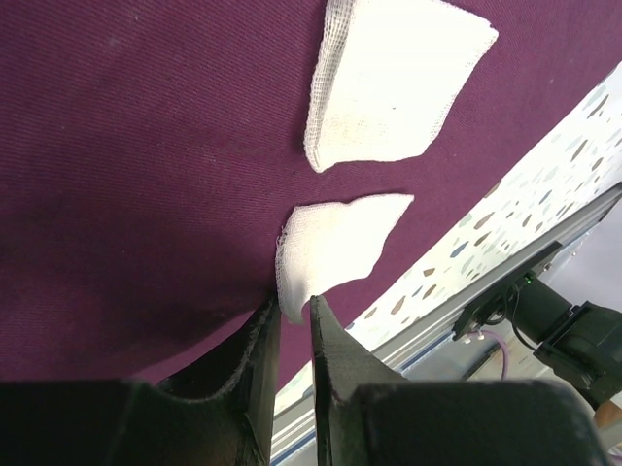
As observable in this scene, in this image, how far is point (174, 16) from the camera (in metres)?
0.067

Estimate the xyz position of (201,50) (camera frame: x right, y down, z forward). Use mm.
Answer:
(-23, -37, 74)

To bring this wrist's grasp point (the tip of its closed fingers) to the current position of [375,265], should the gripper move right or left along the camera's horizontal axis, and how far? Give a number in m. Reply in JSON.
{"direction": "right", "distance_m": 0.038}

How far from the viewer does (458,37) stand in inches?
4.51

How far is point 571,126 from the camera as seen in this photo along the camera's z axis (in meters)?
0.257

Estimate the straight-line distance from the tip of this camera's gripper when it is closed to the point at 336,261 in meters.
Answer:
0.024

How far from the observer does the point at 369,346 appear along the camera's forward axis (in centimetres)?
29.1

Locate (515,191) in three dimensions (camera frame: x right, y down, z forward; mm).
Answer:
(142, -32, 269)

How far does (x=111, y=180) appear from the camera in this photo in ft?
0.259

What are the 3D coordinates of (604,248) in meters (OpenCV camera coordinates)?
(0.498, 0.020, 0.648)

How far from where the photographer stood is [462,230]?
0.249 m

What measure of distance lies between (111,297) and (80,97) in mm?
53

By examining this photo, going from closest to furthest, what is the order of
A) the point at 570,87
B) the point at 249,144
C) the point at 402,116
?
the point at 249,144, the point at 402,116, the point at 570,87

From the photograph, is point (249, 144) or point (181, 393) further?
point (249, 144)

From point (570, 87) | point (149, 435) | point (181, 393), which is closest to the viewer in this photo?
point (149, 435)

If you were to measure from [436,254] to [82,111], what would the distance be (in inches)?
8.74

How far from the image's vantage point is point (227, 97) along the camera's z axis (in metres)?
0.084

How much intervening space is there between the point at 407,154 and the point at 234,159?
71 millimetres

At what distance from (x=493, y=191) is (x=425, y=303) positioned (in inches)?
4.32

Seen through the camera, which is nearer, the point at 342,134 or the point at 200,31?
the point at 200,31

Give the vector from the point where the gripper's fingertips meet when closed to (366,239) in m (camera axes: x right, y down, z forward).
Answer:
(0.030, -0.023, 0.016)

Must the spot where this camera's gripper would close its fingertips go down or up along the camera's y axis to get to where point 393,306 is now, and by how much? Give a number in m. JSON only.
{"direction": "down", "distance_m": 0.024}

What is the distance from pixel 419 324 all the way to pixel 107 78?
0.335 metres

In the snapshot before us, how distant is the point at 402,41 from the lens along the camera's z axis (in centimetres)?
10.2

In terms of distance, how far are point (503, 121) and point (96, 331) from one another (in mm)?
187

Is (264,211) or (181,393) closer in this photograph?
(181,393)

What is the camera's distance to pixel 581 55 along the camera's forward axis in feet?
0.611
